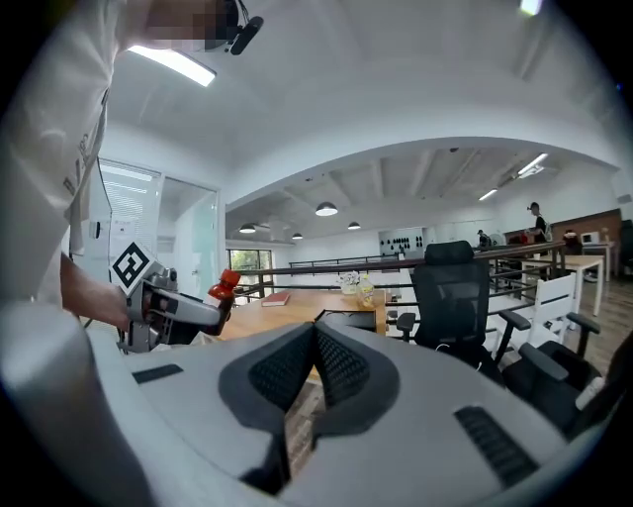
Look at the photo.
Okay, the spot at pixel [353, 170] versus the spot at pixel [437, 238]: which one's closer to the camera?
The spot at pixel [353, 170]
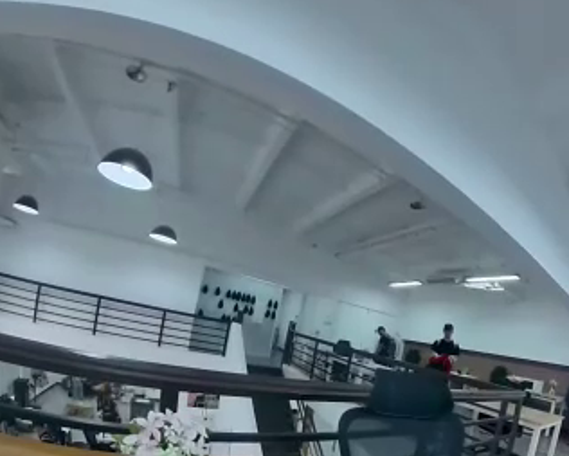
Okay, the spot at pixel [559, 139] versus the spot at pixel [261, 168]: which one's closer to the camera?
The spot at pixel [559, 139]
